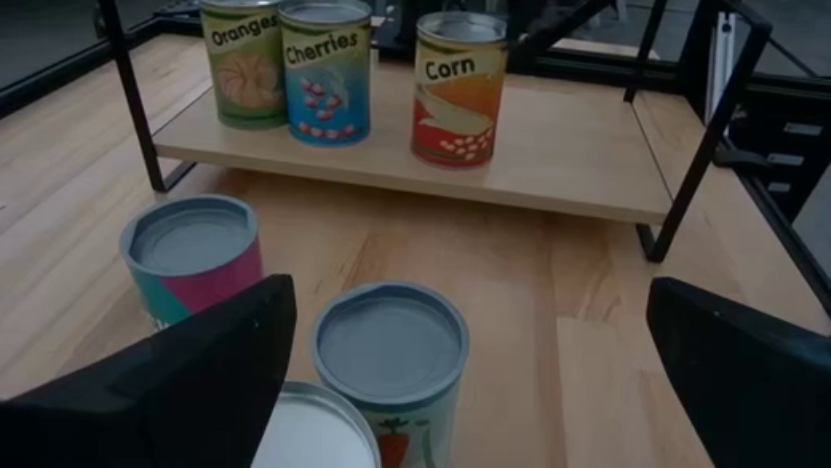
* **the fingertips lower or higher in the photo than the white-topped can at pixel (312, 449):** higher
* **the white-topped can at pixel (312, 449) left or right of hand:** left
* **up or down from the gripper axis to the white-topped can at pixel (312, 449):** down
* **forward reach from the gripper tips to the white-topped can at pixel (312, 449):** 0.026 metres
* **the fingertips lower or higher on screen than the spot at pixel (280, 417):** higher
